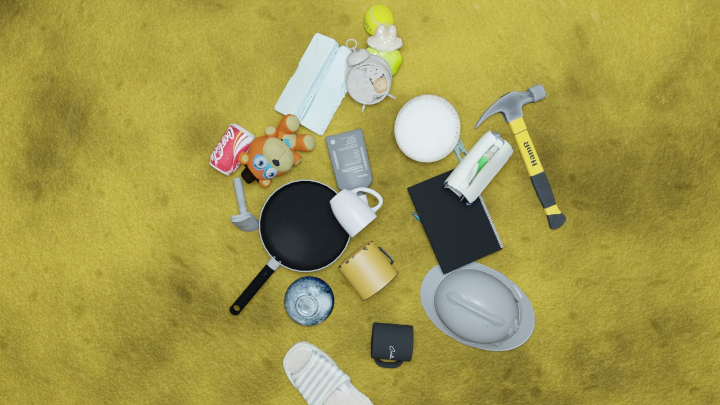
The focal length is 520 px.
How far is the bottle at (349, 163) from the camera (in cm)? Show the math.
Edges: (342, 133), (354, 188)
Physical size: about 12.7 cm
Apparent size = sqrt((354 - 342)^2 + (188 - 133)^2) = 56 px
Distance = focal length * physical size / apparent size = 520 * 12.7 / 56 = 117.9 cm
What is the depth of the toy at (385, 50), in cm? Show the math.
Edges: (392, 24), (392, 75)
Physical size: about 11.1 cm
Apparent size = 75 - 24 = 51 px
Distance = focal length * physical size / apparent size = 520 * 11.1 / 51 = 113.2 cm
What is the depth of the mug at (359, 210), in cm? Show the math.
Edges: (338, 221), (376, 191)
Physical size: about 10.5 cm
Apparent size = sqrt((376 - 338)^2 + (221 - 191)^2) = 48 px
Distance = focal length * physical size / apparent size = 520 * 10.5 / 48 = 113.8 cm
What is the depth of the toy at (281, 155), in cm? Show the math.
Edges: (241, 175), (300, 125)
Physical size: about 16.8 cm
Apparent size = sqrt((300 - 241)^2 + (175 - 125)^2) = 77 px
Distance = focal length * physical size / apparent size = 520 * 16.8 / 77 = 113.5 cm
